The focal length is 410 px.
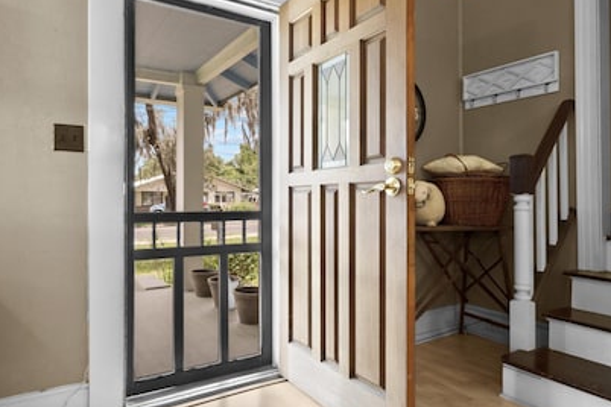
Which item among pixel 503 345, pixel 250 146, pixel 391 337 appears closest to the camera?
pixel 391 337

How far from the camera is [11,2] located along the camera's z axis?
1519 millimetres

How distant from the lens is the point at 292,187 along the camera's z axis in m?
2.25

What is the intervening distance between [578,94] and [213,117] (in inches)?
86.9

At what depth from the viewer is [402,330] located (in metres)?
1.62

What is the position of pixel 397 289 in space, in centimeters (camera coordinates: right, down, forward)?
(34, 32, 163)

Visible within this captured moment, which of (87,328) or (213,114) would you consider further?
(213,114)

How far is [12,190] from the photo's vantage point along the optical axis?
1547 mm

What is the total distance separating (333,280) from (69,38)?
1.60 meters

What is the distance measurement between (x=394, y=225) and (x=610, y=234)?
5.98 ft

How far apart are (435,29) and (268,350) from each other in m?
2.60

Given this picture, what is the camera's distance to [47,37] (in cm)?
160

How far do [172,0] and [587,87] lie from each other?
2.46 m

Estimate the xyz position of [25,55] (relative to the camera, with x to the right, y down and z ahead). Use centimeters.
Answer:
(-116, -61, 155)

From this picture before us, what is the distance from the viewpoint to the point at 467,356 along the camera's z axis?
278cm

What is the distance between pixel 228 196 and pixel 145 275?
0.63 metres

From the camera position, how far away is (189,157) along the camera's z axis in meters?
2.24

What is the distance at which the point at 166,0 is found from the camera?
80.2 inches

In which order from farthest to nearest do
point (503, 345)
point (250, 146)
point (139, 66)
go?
point (503, 345), point (250, 146), point (139, 66)

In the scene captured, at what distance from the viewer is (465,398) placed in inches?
86.7

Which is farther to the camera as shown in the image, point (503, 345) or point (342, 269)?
point (503, 345)

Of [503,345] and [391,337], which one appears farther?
[503,345]

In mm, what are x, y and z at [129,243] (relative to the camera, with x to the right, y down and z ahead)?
(-886, 199, 1984)
